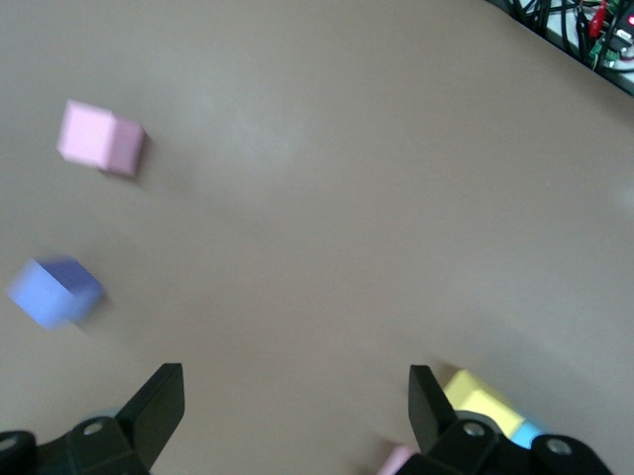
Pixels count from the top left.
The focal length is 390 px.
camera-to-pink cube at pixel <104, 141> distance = 45.8 cm
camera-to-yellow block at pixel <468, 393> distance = 43.1 cm
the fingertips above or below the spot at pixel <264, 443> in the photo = Above
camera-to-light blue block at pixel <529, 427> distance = 42.5 cm
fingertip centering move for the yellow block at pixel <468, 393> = Right by 17.7 cm / down by 13.2 cm
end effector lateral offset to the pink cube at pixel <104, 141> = Left by 24.9 cm
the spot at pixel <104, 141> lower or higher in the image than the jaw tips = Higher
